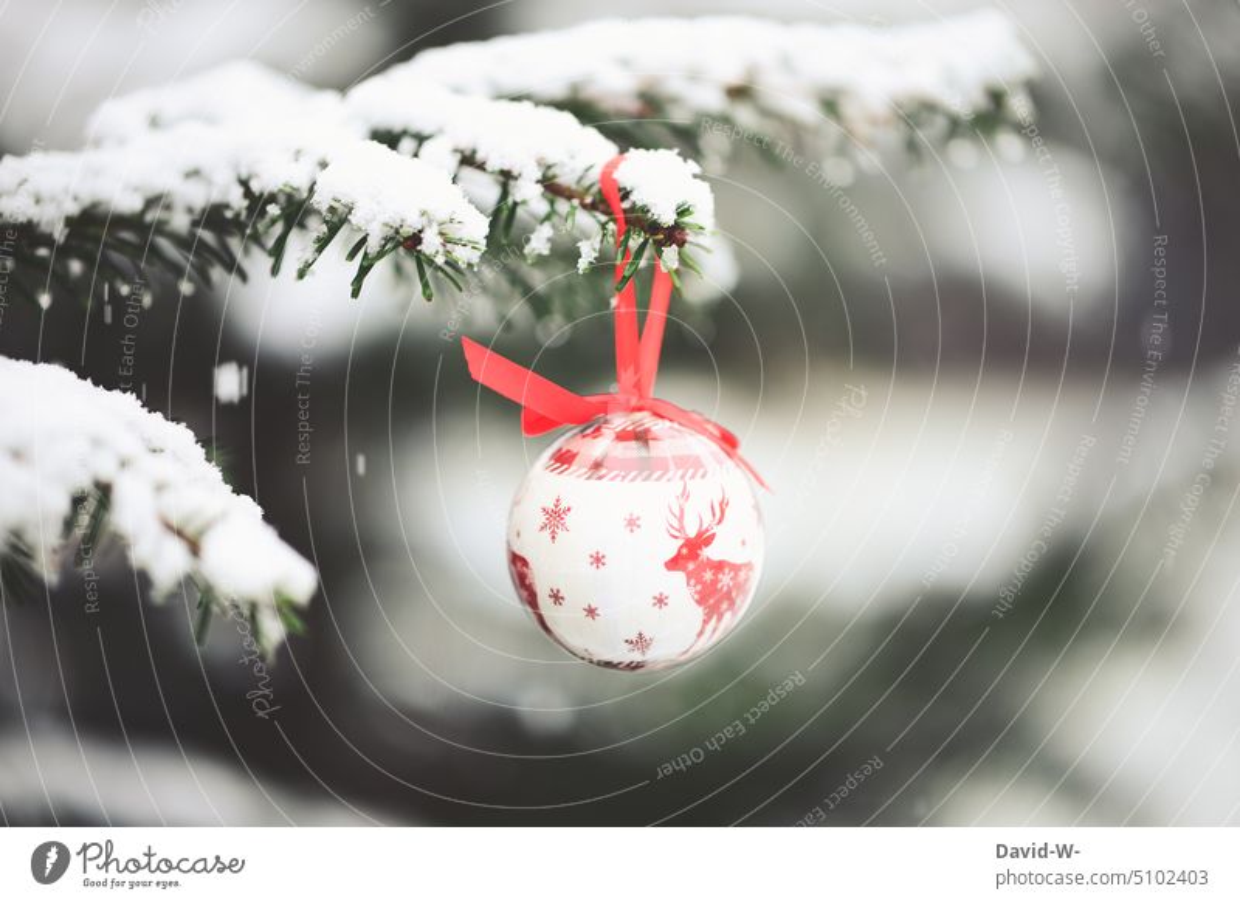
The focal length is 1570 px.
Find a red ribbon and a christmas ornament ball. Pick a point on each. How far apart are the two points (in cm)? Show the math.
Red ribbon: pixel (628, 363), depth ≈ 44.9 cm
Christmas ornament ball: pixel (636, 542), depth ≈ 41.8 cm
Gap across the image ≈ 5.0 cm
Depth gap = 44.9 - 41.8 = 3.1 cm
Total distance = sqrt(gap across the image^2 + depth gap^2) = sqrt(5.0^2 + 3.1^2) = 5.9 cm
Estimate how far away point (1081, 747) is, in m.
0.535
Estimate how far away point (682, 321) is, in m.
0.515
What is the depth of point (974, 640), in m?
0.533
